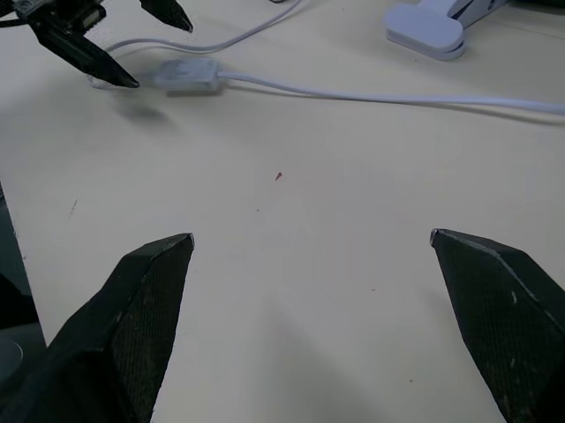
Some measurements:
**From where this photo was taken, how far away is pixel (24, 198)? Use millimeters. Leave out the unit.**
282

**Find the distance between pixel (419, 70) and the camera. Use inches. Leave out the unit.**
11.0

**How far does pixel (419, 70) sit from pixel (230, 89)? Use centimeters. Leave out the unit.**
16.0

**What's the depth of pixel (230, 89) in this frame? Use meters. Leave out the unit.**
0.311

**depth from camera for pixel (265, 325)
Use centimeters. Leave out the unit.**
16.1

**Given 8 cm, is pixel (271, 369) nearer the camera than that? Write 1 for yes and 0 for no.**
0

